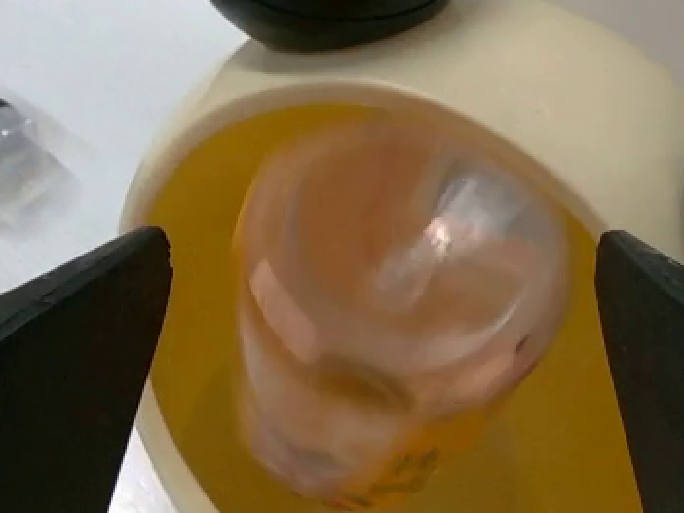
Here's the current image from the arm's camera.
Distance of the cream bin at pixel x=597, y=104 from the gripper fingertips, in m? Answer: 0.07 m
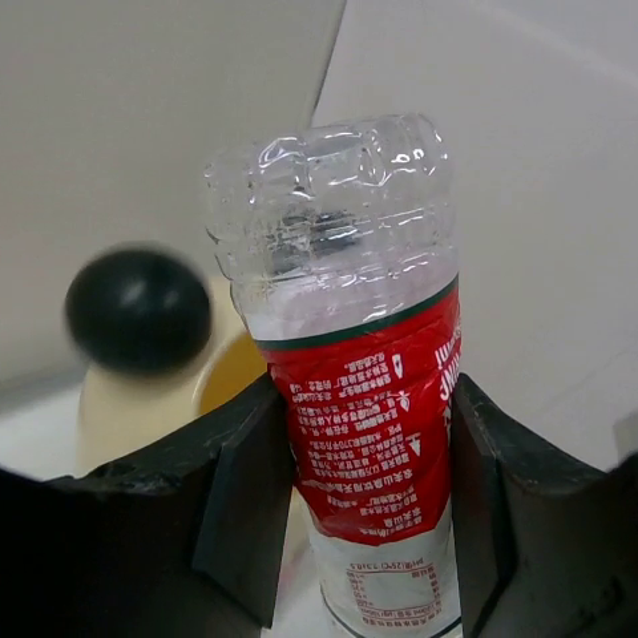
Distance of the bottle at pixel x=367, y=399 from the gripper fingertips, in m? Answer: 0.04 m
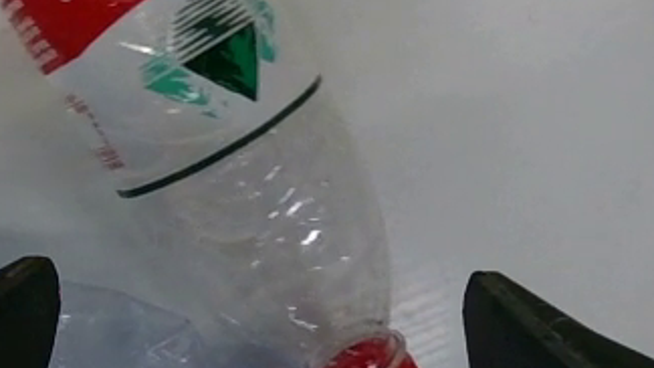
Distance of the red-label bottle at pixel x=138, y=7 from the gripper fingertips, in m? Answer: 0.07 m
